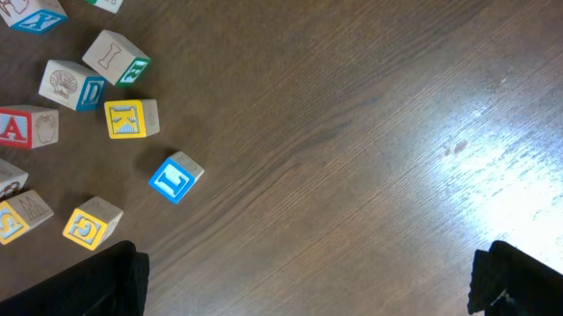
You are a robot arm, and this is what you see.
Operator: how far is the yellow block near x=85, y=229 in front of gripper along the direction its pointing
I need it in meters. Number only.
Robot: 0.144
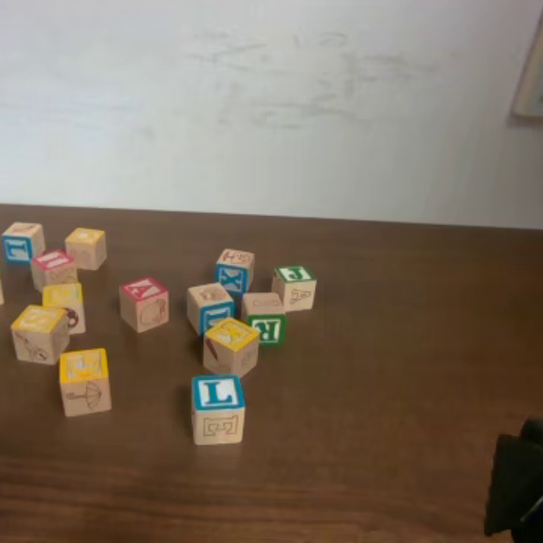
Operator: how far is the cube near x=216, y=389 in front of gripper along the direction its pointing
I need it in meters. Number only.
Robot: 0.179
